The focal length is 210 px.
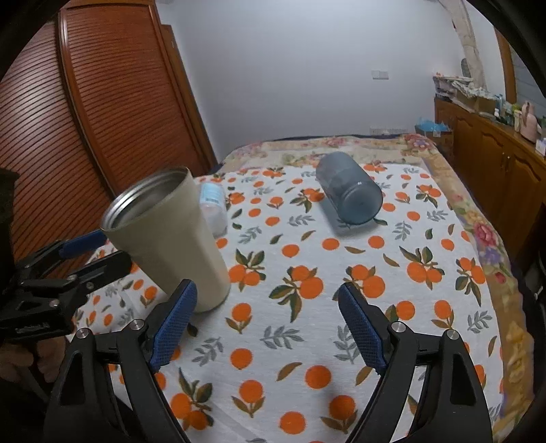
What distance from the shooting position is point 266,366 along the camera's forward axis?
151mm

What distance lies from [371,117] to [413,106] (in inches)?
20.00

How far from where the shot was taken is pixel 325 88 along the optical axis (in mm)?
1664

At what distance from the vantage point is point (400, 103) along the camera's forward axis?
59.33 inches

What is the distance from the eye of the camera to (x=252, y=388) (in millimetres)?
137

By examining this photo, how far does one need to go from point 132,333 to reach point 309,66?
2.204 metres

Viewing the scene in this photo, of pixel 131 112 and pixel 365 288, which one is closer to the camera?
pixel 365 288

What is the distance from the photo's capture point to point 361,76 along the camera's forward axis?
1.474m

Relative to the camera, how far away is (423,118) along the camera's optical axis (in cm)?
150.0

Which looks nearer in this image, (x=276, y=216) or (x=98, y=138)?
(x=276, y=216)

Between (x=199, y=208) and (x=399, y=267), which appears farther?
(x=399, y=267)

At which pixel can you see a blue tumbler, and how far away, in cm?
[348, 190], 22.7 cm

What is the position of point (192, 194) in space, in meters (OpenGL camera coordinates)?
(-0.057, 0.024, -0.152)

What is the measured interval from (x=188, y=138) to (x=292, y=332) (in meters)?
1.370

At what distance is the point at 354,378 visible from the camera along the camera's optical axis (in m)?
0.124

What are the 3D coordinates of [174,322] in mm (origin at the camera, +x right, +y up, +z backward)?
(-42, -44, -82)

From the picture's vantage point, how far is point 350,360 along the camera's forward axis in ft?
0.450

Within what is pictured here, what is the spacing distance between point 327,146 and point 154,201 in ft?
3.991
